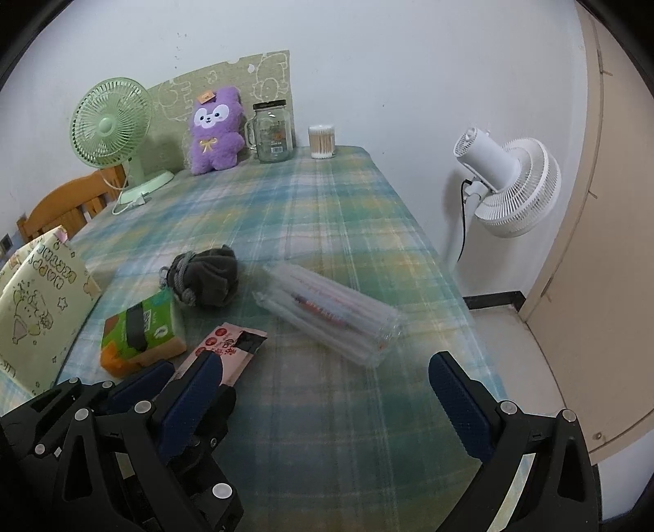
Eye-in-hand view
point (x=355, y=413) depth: 0.123 m
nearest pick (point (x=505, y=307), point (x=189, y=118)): point (x=189, y=118)
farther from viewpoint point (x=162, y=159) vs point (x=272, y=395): point (x=162, y=159)
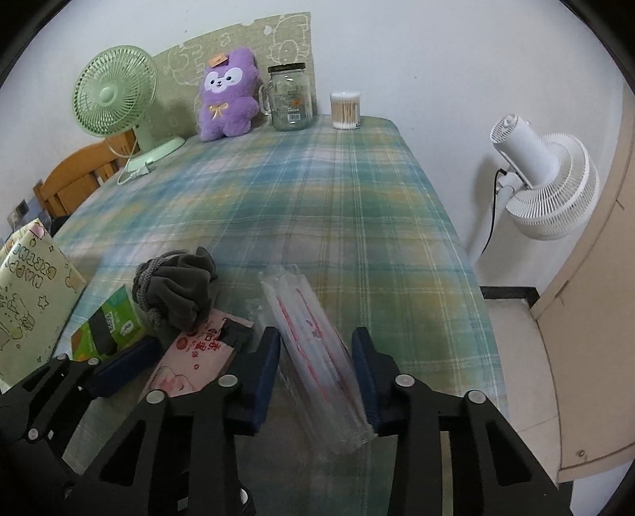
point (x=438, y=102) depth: 0.416 m
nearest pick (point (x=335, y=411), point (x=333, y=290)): point (x=335, y=411)
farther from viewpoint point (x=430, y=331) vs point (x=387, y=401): point (x=430, y=331)
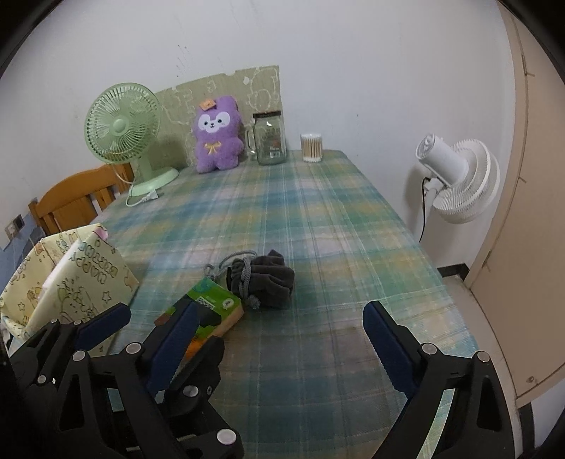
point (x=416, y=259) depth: 0.225 m
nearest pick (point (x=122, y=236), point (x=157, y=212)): point (x=122, y=236)
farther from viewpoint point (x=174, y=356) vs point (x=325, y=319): point (x=325, y=319)
